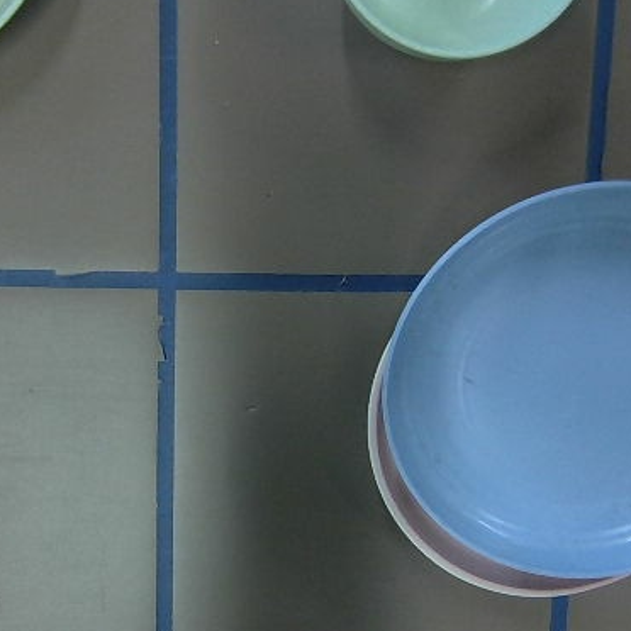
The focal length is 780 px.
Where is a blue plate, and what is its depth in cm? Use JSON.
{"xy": [580, 374], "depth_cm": 40.9}
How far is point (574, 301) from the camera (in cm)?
39.8
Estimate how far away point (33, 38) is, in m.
0.44
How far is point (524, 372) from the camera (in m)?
0.41
